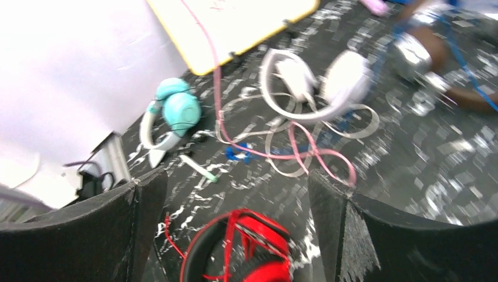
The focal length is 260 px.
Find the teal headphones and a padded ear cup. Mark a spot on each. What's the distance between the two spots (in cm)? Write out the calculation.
Teal headphones: pixel (175, 100), depth ≈ 58.0 cm
Padded ear cup: pixel (265, 268), depth ≈ 31.6 cm
Gap in the image plane ≈ 31.7 cm
Depth gap = 58.0 - 31.6 = 26.4 cm
Distance = √(gap in the image plane² + depth gap²) = √(31.7² + 26.4²) = 41.3 cm
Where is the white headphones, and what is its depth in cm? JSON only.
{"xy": [348, 76], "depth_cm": 39.6}
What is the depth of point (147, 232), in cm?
12.0
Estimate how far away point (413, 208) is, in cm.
33.5
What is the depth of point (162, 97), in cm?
63.6
